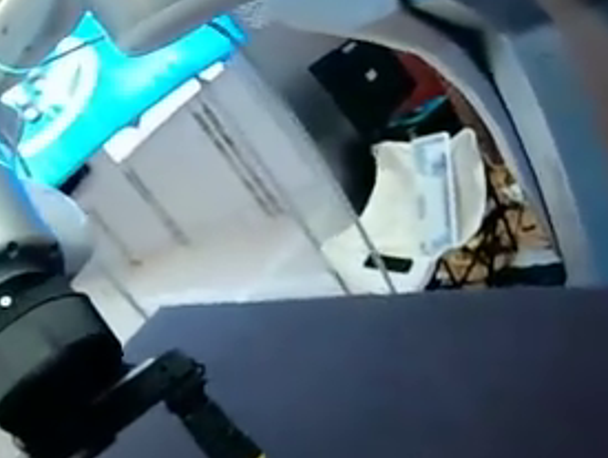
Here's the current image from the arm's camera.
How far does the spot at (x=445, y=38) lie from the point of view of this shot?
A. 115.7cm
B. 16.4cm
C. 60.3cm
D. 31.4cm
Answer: C
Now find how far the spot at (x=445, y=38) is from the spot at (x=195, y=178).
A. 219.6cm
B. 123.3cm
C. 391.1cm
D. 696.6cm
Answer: C
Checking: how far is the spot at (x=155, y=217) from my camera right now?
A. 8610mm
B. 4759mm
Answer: B
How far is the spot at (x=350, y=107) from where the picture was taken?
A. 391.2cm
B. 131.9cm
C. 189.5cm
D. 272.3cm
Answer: C
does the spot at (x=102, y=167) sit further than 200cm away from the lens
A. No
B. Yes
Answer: B
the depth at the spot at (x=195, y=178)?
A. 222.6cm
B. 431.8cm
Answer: B
